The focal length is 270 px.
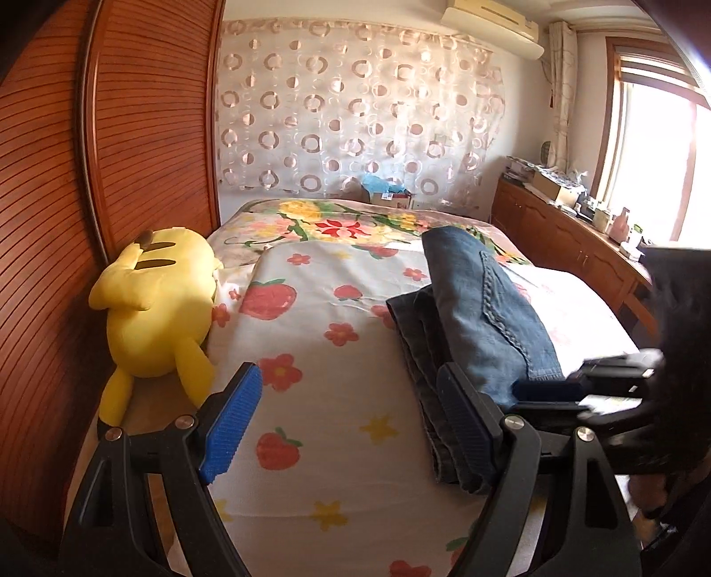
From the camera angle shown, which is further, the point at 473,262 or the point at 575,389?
the point at 473,262

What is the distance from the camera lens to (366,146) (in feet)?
6.038

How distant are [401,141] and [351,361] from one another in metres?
2.043

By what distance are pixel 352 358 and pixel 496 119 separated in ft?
7.768

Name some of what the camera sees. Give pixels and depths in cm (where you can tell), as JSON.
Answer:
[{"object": "wooden slatted wardrobe", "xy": [111, 178]}, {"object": "wooden sideboard", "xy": [569, 240], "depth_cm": 130.3}, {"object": "flowered bed sheet", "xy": [320, 320], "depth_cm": 30.7}, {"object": "yellow plush toy", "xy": [156, 311], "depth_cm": 37.6}, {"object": "patterned curtain", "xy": [356, 111], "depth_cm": 166.9}]

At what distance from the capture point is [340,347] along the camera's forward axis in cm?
27.7

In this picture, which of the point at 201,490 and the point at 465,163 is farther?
the point at 465,163

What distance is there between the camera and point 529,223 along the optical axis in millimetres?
1668

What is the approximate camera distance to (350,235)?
1115 millimetres

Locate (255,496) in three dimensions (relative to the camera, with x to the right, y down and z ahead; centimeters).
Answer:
(-6.5, 13.7, 14.7)

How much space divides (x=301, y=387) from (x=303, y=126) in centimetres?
200.7

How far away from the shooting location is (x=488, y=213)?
2147mm

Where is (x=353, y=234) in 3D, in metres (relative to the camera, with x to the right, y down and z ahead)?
(0.016, -0.268, 1.131)

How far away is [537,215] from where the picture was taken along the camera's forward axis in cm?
158.6

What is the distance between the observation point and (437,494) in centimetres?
15.4

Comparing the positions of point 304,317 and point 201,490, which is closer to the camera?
point 201,490

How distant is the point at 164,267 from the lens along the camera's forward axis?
0.469 meters

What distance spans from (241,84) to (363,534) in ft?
7.523
